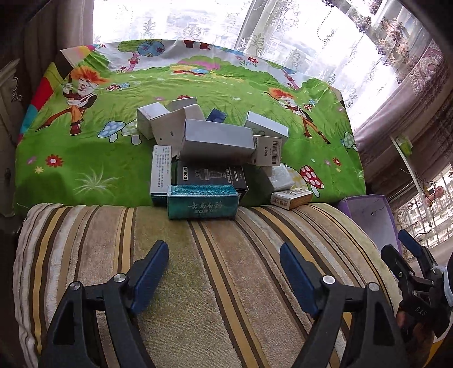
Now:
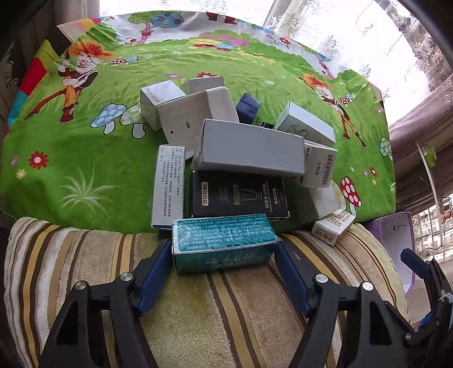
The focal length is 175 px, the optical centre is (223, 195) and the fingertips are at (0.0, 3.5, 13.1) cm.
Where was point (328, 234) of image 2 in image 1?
[282, 200]
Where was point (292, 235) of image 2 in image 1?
[255, 206]
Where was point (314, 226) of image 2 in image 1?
[272, 196]
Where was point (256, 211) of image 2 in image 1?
[223, 183]
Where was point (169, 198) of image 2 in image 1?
[161, 176]
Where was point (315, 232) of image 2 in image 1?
[273, 201]
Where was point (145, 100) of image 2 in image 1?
[140, 117]
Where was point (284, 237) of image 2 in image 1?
[249, 208]
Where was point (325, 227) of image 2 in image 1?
[280, 195]
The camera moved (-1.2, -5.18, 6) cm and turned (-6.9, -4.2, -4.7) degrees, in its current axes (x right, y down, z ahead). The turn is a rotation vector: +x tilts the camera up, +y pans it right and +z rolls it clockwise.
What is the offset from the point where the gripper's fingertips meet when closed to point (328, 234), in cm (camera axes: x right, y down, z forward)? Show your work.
In image 1: (282, 200)
Lens distortion: too large to triangulate
Estimated depth ≈ 15.0 cm
Right of the camera ≈ 10.5 cm
Down from the camera ≈ 3.9 cm
From the fingertips = (right, down, depth) - fingertips = (10.5, 3.9, 15.0) - (0.0, 3.5, 13.1) = (10.5, 0.4, 1.9) cm
Between the fingers? no
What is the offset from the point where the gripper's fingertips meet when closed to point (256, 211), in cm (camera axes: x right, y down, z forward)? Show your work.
In image 1: (223, 183)
Lens distortion: small
With the camera's turn undone = (223, 183) rotated by (6.9, 4.2, 4.7) degrees = (238, 162)
Shift in y = 162 - 211 = -49 px
Pixels from centre = 162 - 195 = -33 px
Depth = (focal length × move down - pixels from centre × move ahead) / shift = (175 × (-5.18) - (-33) × 6) / (-49) = (-906.5 - (-198)) / (-49) = -708.5 / (-49) = 14.5 cm
Right of the camera = (x - centre x) × depth / focal length = (256 - 223) × 14.5 / 175 = 2.7 cm
Down from the camera = (y - centre y) × depth / focal length = (211 - 195) × 14.5 / 175 = 1.3 cm
From the fingertips = (right, down, depth) - fingertips = (2.7, 1.3, 14.5) - (0.0, 3.5, 13.1) = (2.7, -2.2, 1.4) cm
Between the fingers? no
